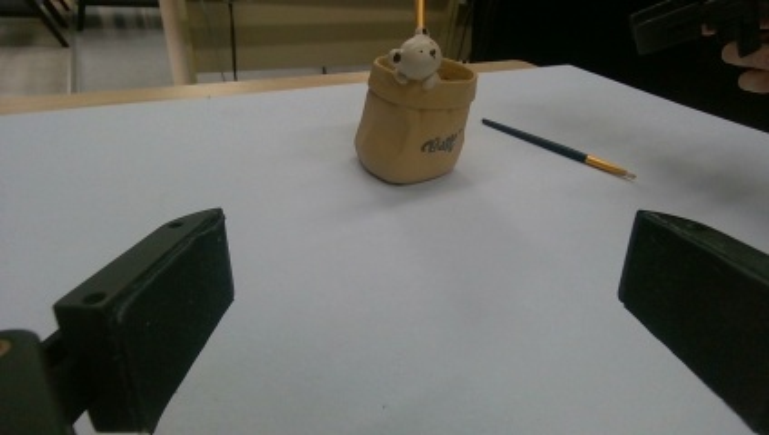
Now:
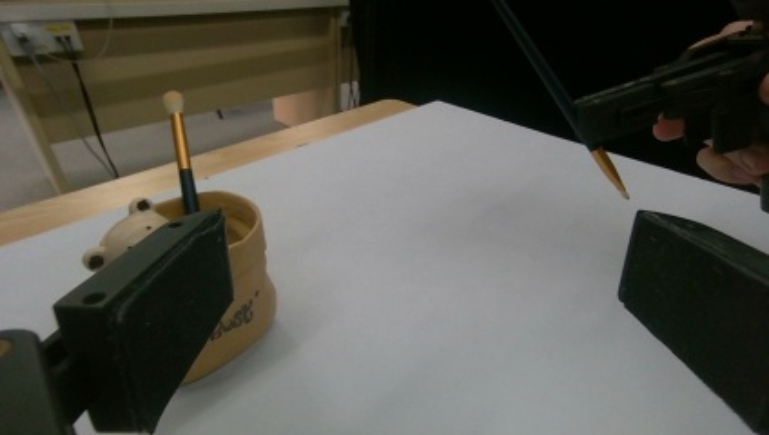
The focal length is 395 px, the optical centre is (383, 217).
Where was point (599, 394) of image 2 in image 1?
hidden
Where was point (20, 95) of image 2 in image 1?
[182, 26]
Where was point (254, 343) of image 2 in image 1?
[438, 178]
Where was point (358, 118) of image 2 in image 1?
[491, 70]
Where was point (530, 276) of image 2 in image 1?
[658, 190]
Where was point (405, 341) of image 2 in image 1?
[554, 201]
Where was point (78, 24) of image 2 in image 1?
out of view
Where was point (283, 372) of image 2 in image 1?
[463, 197]
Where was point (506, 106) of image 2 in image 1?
hidden
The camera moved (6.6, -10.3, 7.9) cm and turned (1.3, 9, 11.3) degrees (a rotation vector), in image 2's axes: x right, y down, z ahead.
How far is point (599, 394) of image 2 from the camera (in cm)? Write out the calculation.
In image 1: hidden, so can't triangulate
Depth ≈ 22.0 cm
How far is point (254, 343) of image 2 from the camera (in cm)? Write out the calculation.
In image 1: (438, 178)
Lens distortion: small
Without the rotation = (438, 178) rotated by (-1.3, -9, -11.3) degrees = (368, 183)
Parallax in y = 183 − 343 = -160 px
Pixels from centre = 183 − 217 = -34 px
Depth = (focal length × move down − pixels from centre × move ahead) ÷ parallax = (395 × (-10.3) − (-34) × 7.9) ÷ (-160) = (-4068.5 − (-268.6)) ÷ (-160) = -3799.9 ÷ (-160) = 23.7 cm
